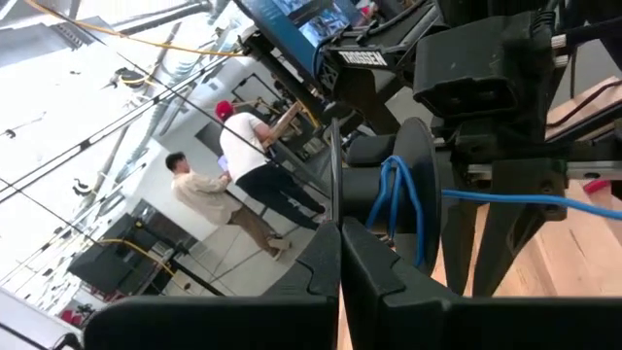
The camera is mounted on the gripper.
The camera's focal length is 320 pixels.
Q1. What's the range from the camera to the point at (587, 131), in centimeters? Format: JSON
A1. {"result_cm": 53.8}

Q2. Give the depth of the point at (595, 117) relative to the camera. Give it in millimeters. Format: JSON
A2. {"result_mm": 535}

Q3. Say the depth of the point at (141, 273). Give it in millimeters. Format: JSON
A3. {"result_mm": 2426}

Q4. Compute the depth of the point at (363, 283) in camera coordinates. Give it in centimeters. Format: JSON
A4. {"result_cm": 7.0}

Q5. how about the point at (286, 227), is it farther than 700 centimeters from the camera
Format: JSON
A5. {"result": false}

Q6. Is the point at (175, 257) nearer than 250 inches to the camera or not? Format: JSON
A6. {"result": true}

